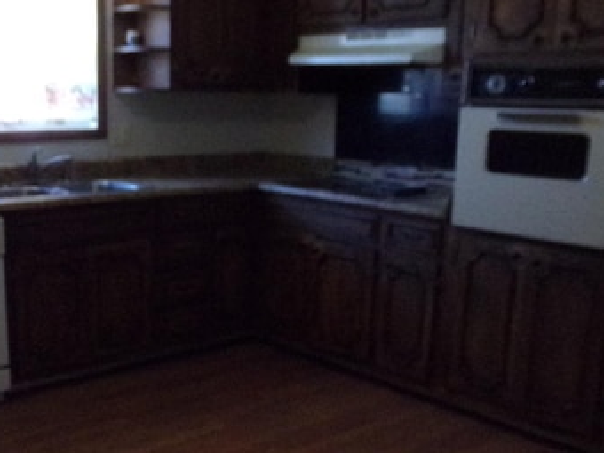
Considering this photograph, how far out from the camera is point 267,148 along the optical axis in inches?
189

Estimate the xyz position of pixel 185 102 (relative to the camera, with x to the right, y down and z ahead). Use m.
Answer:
(-0.67, -0.72, 4.42)

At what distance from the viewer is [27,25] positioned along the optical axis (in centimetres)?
368

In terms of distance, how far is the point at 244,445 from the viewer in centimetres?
296

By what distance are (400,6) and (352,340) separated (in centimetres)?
157

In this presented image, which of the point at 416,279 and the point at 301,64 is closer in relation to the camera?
the point at 416,279

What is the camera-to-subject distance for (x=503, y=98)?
304 centimetres

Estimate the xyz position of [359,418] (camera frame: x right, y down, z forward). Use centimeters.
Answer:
(24, 82, 328)

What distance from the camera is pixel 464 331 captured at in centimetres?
328

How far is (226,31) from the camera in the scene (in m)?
4.13

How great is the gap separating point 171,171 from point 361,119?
3.61 ft

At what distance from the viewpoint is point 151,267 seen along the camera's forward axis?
3.65 meters

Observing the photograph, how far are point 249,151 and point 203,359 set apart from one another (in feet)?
4.80

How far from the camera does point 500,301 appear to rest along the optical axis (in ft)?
10.3

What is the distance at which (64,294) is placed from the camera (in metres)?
3.33

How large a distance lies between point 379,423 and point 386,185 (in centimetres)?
124

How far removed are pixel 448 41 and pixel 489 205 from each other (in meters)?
0.83

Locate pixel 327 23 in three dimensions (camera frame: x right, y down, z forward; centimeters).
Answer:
(12, -103, 400)

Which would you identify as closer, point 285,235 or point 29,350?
point 29,350

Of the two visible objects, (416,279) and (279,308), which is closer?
(416,279)

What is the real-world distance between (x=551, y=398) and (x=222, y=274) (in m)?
1.70
